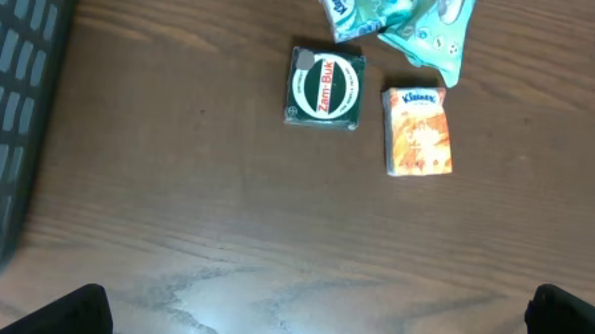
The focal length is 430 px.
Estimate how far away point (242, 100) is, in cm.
37.8
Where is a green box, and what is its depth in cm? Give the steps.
Location: (328, 72)
Edge pixels: (320, 124), (329, 52)
Size in pixels = sqrt((329 - 320)**2 + (124 - 52)**2) = 73 px
Physical size ~ 6.1 cm
Depth = focal length * physical size / size in pixels = 430 * 6.1 / 73 = 35.9 cm
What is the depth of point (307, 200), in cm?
37.8
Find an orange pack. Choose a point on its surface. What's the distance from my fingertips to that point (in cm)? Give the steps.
Where the fingertips would meet: pixel (311, 310), depth ~ 9.5 cm
Orange pack: pixel (416, 123), depth ~ 35.7 cm
Ahead = object depth - fingertip depth = 35.7 - 9.5 = 26.2 cm
Right of the fingertips ~ 8.4 cm
Down from the fingertips ~ -6.2 cm
Total distance = sqrt(ahead**2 + right**2 + down**2) = sqrt(26.2**2 + 8.4**2 + (-6.2)**2) = 28.2 cm
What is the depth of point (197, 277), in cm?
36.5
